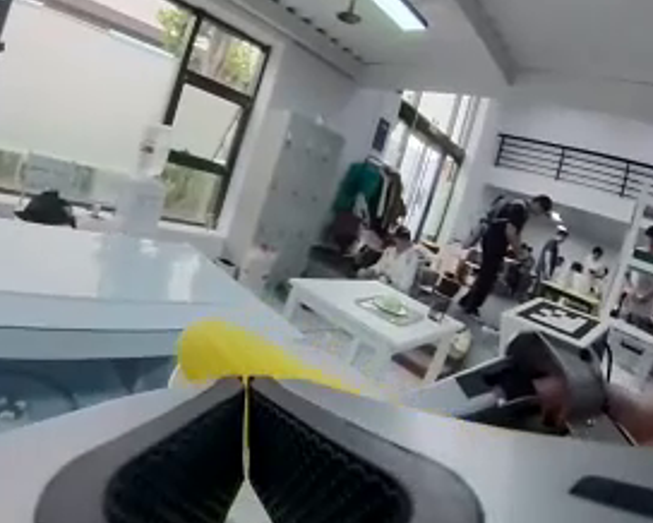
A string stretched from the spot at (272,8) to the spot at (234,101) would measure 1.09 m.
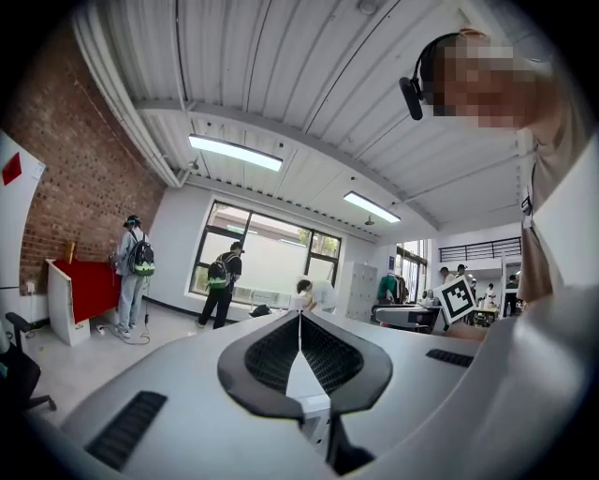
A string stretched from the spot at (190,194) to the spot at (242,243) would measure 1.67 m.
